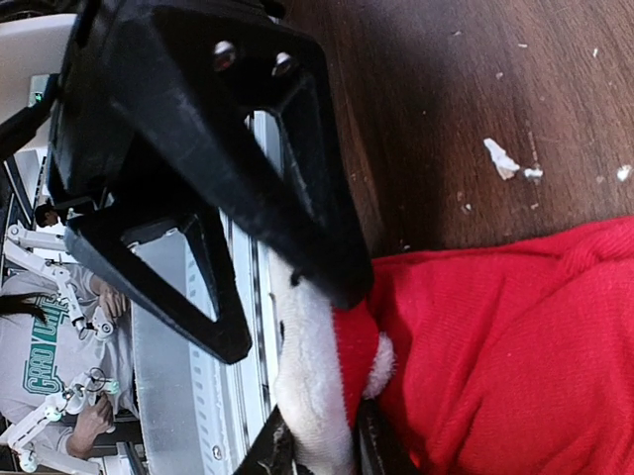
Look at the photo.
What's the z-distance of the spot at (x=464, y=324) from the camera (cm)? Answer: About 7.0 centimeters from the camera.
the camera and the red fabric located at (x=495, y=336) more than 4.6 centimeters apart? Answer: yep
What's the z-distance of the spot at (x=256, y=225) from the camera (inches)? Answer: About 2.6 inches.
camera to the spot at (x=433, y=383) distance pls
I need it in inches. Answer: 2.9 inches from the camera.
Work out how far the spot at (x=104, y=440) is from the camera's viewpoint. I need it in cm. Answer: It's roughly 64.8 centimeters from the lens.
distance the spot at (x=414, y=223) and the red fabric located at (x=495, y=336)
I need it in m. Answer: roughly 0.039 meters
